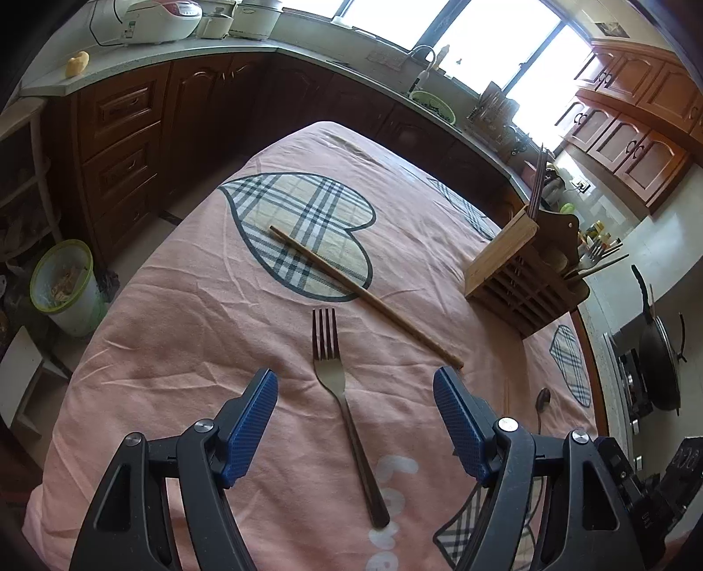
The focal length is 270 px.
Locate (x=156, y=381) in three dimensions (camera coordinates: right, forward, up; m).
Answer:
(-0.128, 0.147, -0.051)

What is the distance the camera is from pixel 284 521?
13.5 centimetres

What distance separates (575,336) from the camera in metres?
0.54

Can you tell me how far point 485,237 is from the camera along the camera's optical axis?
0.53 metres

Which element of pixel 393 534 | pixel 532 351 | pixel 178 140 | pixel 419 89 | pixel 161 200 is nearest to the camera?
pixel 393 534

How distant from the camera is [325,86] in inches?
41.18

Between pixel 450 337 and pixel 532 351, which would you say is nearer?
pixel 450 337

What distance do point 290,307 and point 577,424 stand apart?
511 millimetres

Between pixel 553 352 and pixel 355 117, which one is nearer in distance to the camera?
pixel 553 352

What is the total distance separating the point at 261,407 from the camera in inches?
3.84

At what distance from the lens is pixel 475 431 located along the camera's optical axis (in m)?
0.07

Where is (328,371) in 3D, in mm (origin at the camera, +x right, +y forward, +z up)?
(-18, 211, -52)

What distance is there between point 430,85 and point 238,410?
194.1 cm

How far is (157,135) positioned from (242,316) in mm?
940

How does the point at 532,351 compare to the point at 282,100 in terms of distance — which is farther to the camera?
the point at 282,100

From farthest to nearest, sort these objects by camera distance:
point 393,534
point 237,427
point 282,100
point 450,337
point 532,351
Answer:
point 282,100 → point 532,351 → point 450,337 → point 393,534 → point 237,427

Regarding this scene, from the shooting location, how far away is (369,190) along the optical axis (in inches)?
16.01

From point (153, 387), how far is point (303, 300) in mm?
141

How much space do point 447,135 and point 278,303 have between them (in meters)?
1.36

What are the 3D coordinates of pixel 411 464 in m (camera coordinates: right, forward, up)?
(0.048, 0.197, -0.129)

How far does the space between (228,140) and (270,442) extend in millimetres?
1494

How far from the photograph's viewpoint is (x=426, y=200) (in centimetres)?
48.1

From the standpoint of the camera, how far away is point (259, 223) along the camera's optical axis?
0.858ft
